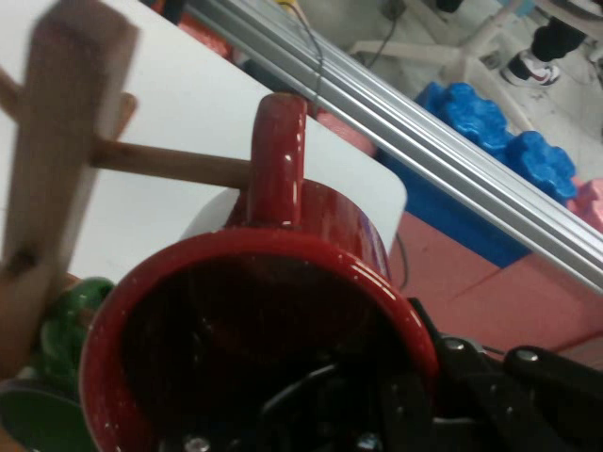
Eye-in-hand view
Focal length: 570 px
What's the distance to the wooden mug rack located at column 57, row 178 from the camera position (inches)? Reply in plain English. In this image, the depth of the wooden mug rack located at column 57, row 178 is roughly 7.5 in.
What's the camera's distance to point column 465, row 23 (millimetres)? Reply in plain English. Point column 465, row 23 has a depth from the camera of 2030 mm.
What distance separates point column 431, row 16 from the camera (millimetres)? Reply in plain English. The z-distance from the camera to point column 431, row 16 is 1941 mm.
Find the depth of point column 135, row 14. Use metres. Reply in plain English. Point column 135, row 14 is at a depth of 0.611 m.
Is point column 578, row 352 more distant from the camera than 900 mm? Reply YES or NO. YES.
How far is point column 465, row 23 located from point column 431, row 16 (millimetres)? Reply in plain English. As the crow flies, point column 465, row 23 to point column 431, row 16 is 166 mm.
